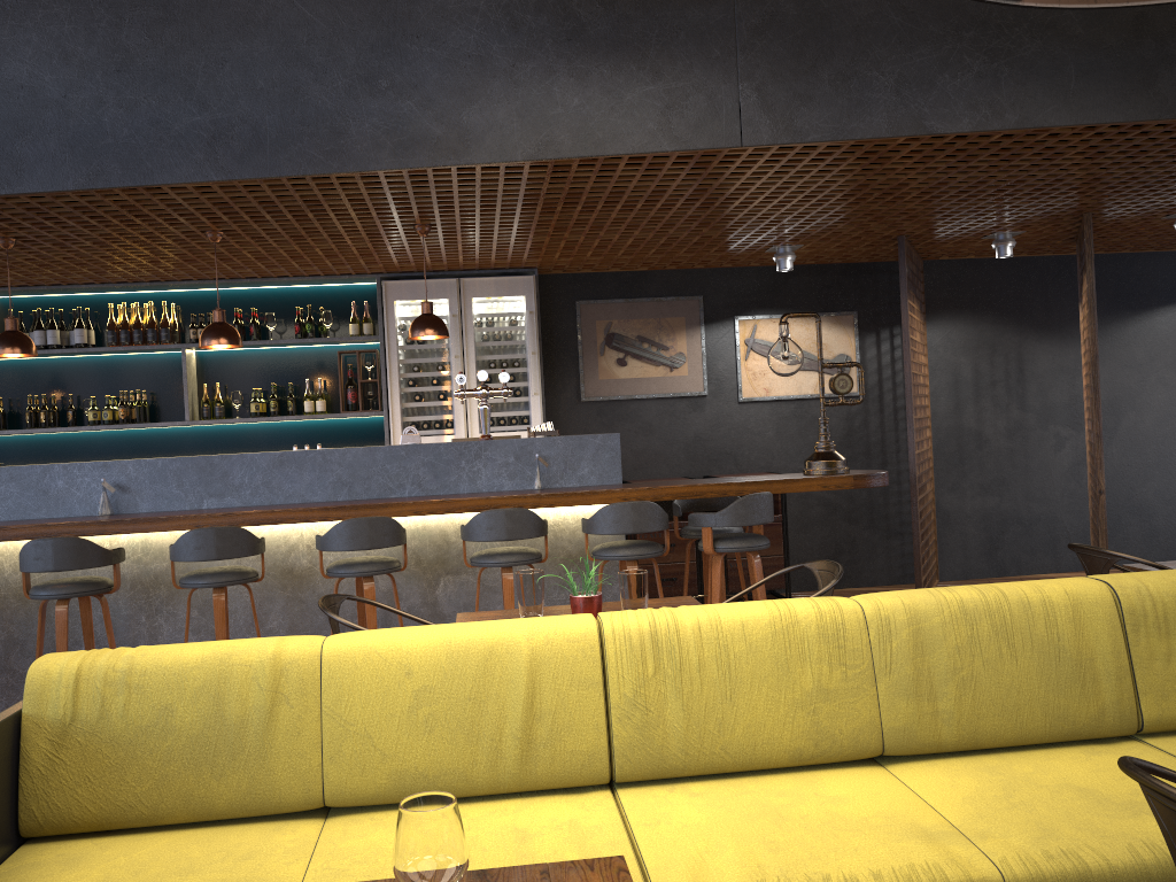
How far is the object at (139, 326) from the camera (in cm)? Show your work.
Edge pixels: (135, 302), (141, 345)
Actual span ≈ 32.6 cm
Apparent span = √((141 − 135)² + (345 − 302)²) = 43 px
Focal length ≈ 1020 px
Depth = focal length × actual span / apparent span = 1020 × 32.6 / 43 = 773.3 cm
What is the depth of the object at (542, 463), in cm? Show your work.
Edge pixels: (539, 453), (539, 490)
Actual span ≈ 21.4 cm
Apparent span = 490 − 453 = 37 px
Depth = focal length × actual span / apparent span = 1020 × 21.4 / 37 = 589.9 cm
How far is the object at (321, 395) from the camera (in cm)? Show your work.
Edge pixels: (321, 378), (321, 413)
Actual span ≈ 27.3 cm
Apparent span = 413 − 378 = 35 px
Depth = focal length × actual span / apparent span = 1020 × 27.3 / 35 = 795.6 cm
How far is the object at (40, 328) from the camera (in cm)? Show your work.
Edge pixels: (37, 308), (40, 349)
Actual span ≈ 30.9 cm
Apparent span = √((40 − 37)² + (349 − 308)²) = 41 px
Depth = focal length × actual span / apparent span = 1020 × 30.9 / 41 = 768.7 cm
